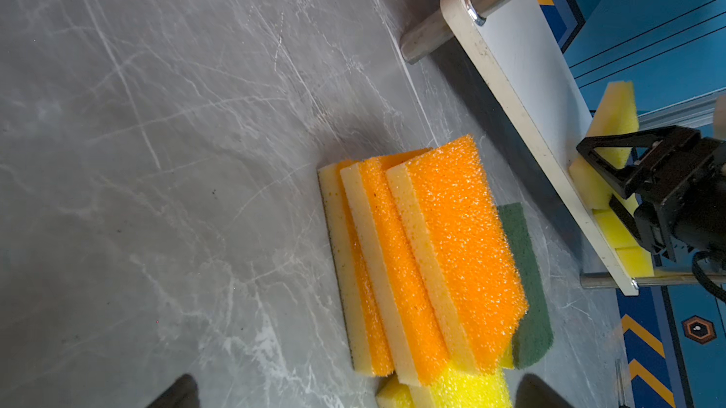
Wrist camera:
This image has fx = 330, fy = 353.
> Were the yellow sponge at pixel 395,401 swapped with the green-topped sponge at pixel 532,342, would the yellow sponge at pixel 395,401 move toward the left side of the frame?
No.
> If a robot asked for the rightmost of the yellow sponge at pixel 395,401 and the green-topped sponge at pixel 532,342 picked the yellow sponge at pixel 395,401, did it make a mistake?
Yes.
